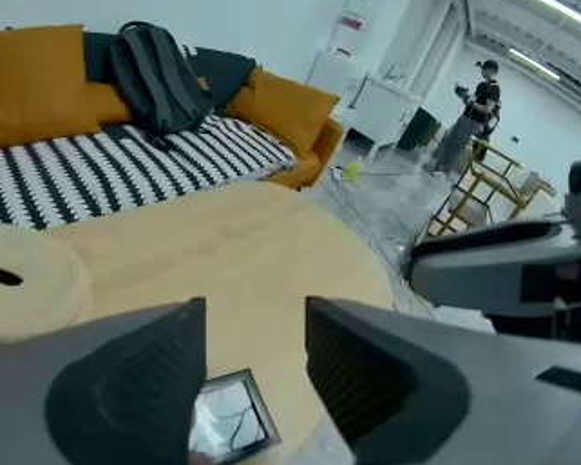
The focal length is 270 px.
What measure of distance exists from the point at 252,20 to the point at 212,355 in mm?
1478

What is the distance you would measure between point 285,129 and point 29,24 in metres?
1.11

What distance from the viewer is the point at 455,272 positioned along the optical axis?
0.14 m

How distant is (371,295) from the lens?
62.3cm

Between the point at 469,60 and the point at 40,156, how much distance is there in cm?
622.3

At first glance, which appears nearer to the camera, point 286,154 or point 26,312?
point 26,312

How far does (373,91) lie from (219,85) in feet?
6.15

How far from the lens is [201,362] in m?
0.11

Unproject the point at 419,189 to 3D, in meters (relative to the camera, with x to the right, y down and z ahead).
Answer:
(1.331, -0.403, 2.717)

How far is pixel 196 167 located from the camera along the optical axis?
32.00 inches

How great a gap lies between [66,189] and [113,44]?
579mm

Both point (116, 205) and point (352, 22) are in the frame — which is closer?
point (116, 205)

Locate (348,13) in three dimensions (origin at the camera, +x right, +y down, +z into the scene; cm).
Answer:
(45.2, -146.9, 149.0)

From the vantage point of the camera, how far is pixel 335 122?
49.51 inches

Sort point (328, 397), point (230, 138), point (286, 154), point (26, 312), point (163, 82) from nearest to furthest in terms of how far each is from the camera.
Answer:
1. point (328, 397)
2. point (26, 312)
3. point (163, 82)
4. point (230, 138)
5. point (286, 154)

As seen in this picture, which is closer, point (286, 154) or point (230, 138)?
point (230, 138)

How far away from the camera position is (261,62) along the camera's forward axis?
139.2 cm

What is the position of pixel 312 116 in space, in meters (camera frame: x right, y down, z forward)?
(0.112, -0.535, 1.200)

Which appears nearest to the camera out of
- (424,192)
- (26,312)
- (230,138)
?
(26,312)

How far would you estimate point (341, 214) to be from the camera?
5.635 feet

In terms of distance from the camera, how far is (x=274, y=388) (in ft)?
1.30

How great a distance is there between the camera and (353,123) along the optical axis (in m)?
2.70

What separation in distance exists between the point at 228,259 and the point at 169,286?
5.15 inches
